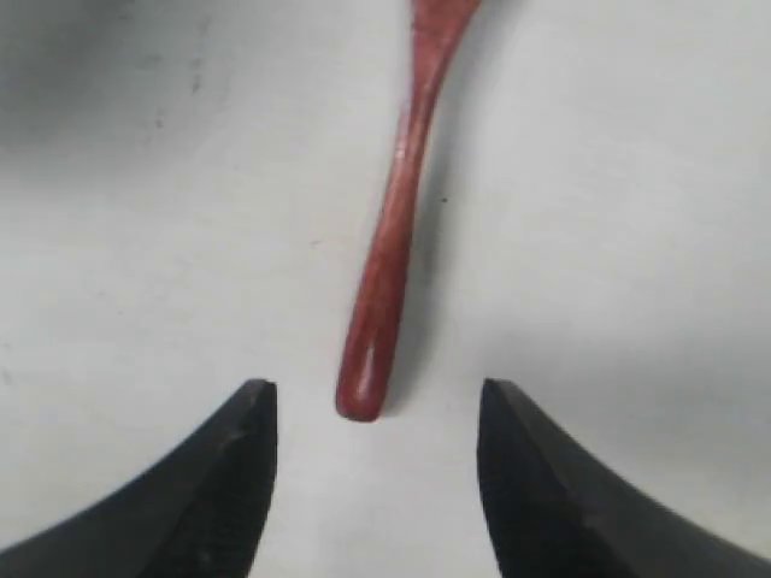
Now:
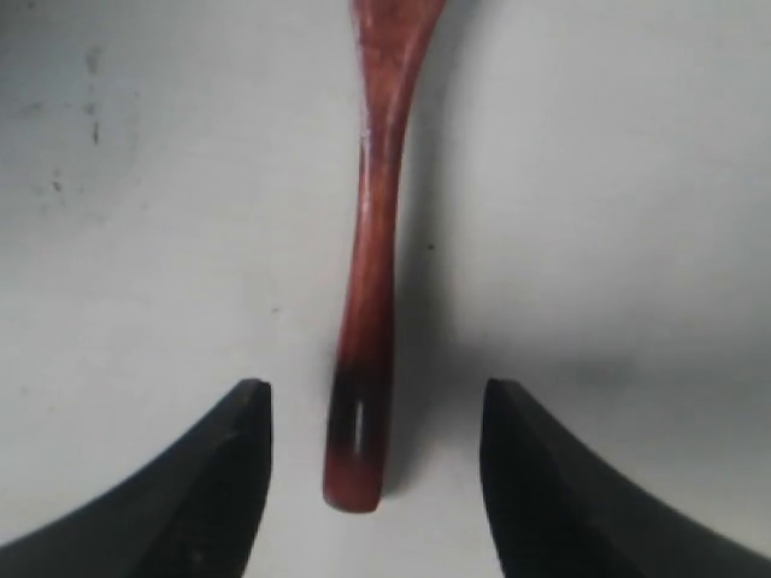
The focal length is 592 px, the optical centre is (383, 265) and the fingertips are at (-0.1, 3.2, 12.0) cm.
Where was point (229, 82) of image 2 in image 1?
[302, 52]
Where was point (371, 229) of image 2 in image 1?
[402, 173]
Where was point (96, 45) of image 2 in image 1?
[209, 13]
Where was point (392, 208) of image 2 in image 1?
[419, 160]
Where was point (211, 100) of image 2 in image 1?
[287, 64]
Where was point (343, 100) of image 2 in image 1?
[389, 74]
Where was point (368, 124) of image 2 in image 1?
[410, 89]
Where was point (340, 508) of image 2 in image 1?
[347, 418]
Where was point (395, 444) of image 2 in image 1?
[397, 370]
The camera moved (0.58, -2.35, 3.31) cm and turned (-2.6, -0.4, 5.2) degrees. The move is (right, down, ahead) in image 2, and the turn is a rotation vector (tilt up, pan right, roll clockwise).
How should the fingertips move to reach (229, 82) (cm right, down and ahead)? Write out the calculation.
Match in image 1: (302, 52)
Lens distortion: small
With the camera's turn undone = (302, 52) rotated by (2.6, 0.4, -5.2) degrees = (284, 30)
Disparity in x = 284 - 229 = 55 px
Pixels from centre = 284 - 383 = -99 px
Depth = (focal length * move right - pixels from centre * move ahead) / disparity = (592 * 0.58 - (-99) * 3.31) / 55 = (343.36 - (-327.69)) / 55 = 671.05 / 55 = 12.2 cm
Right of the camera = (x - centre x) * depth / focal length = (229 - 383) * 12.2 / 592 = -3.2 cm
Down from the camera = (y - centre y) * depth / focal length = (82 - 265) * 12.2 / 592 = -3.8 cm
Offset = (right, down, depth) - fingertips = (-3.2, -3.8, 12.2) - (-0.1, 3.2, 12.0) = (-3.1, -7.0, 0.2) cm
Between the fingers? no
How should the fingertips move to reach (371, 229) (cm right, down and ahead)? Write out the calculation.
Match in image 1: (402, 173)
Lens distortion: small
With the camera's turn undone = (402, 173) rotated by (2.6, 0.4, -5.2) degrees = (397, 144)
Disparity in y = 144 - 229 = -85 px
Pixels from centre = 144 - 265 = -121 px
Depth = (focal length * move down - pixels from centre * move ahead) / disparity = (592 * (-2.35) - (-121) * 3.31) / (-85) = (-1391.2 - (-400.51)) / (-85) = -990.69 / (-85) = 11.7 cm
Right of the camera = (x - centre x) * depth / focal length = (371 - 383) * 11.7 / 592 = -0.2 cm
Down from the camera = (y - centre y) * depth / focal length = (229 - 265) * 11.7 / 592 = -0.7 cm
Offset = (right, down, depth) - fingertips = (-0.2, -0.7, 11.7) - (-0.1, 3.2, 12.0) = (-0.1, -3.9, -0.3) cm
Between the fingers? no
